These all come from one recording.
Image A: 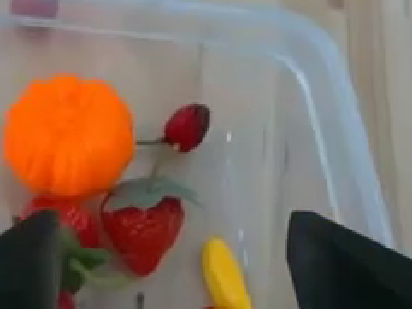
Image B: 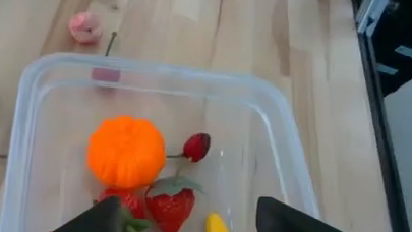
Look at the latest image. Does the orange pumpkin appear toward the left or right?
Left
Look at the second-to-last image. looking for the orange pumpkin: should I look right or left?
Left
